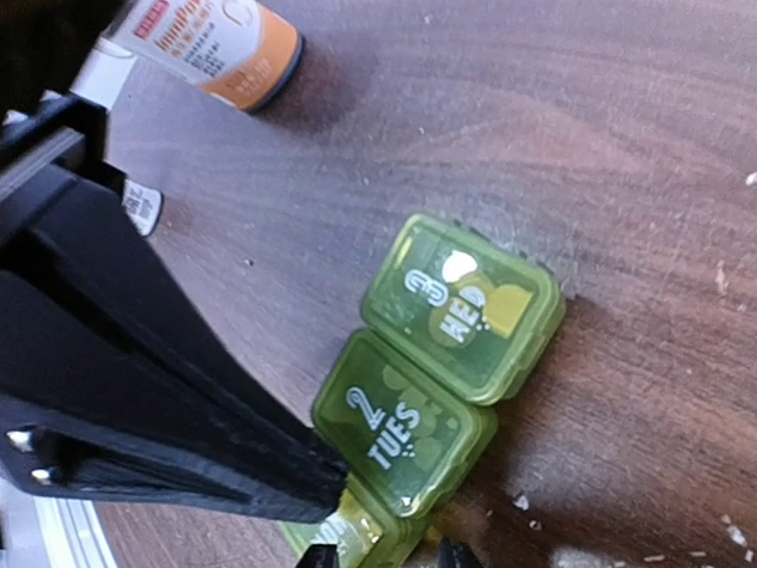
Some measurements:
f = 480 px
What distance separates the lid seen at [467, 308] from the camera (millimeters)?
That's 96 mm.
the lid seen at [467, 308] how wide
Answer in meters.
Roughly 0.029 m.
